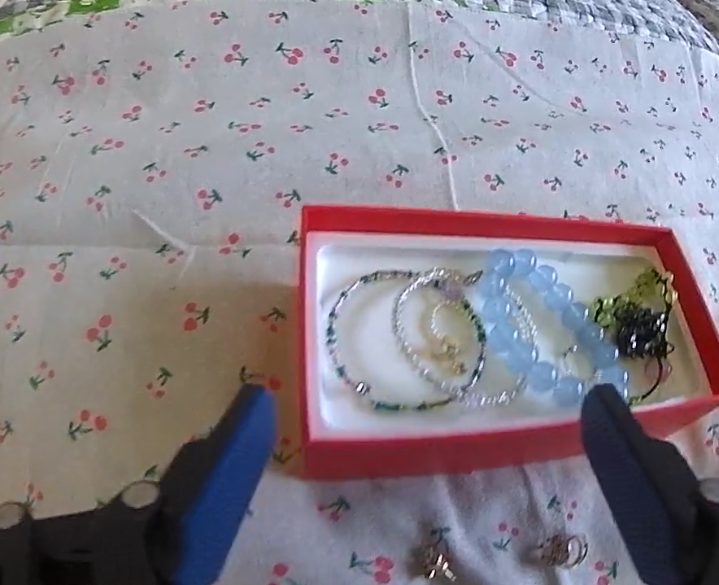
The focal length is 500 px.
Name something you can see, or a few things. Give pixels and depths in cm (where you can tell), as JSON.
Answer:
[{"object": "cherry-print sheet", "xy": [122, 176], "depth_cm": 22.8}, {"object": "ring", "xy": [561, 552]}, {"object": "blue bracelet", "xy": [545, 322]}]

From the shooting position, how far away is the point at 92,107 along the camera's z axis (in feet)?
0.882

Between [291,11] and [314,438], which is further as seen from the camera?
[291,11]

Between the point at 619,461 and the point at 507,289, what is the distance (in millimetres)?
125

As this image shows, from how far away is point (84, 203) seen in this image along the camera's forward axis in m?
0.220

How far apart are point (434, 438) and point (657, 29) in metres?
0.468

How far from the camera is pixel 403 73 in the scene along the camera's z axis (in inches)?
12.30

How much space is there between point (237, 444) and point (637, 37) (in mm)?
440

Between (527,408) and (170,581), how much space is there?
0.140m

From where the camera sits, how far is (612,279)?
209 mm

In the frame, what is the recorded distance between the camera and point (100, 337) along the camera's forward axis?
19.8 cm

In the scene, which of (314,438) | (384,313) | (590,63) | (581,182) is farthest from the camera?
(590,63)

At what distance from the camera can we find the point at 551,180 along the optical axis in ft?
0.922

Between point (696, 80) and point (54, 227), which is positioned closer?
point (54, 227)

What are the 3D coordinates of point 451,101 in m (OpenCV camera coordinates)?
(0.060, -0.128, 0.314)

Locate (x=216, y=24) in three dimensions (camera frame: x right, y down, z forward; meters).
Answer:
(-0.098, -0.171, 0.284)

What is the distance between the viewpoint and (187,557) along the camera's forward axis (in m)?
0.069

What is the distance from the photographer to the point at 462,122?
11.57 inches
